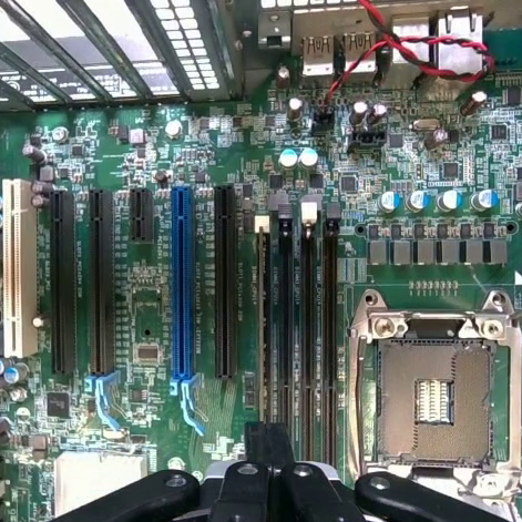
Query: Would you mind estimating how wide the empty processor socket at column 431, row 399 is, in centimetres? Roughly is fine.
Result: 5 centimetres wide.
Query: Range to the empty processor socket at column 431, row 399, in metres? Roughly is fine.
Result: About 0.20 metres.
